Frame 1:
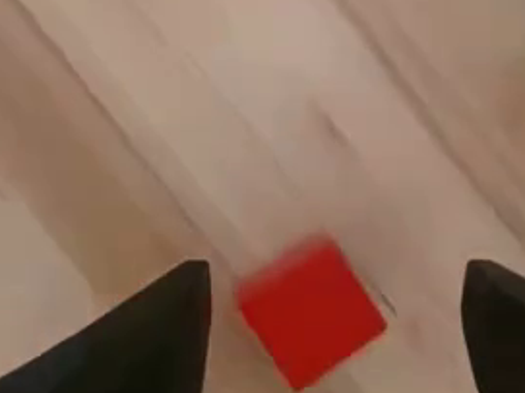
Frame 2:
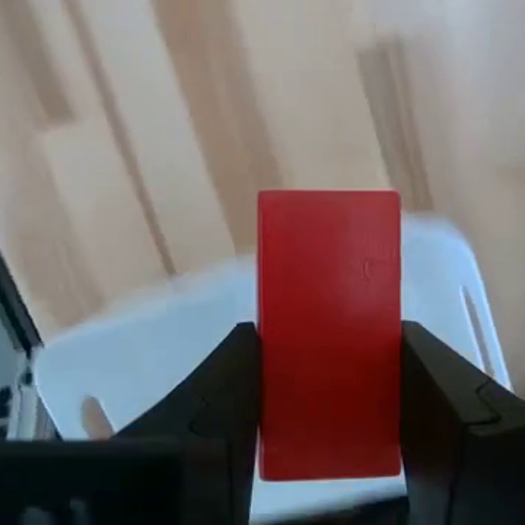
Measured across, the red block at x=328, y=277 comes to 29 mm.
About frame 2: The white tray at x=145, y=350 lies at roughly 217 mm from the camera.
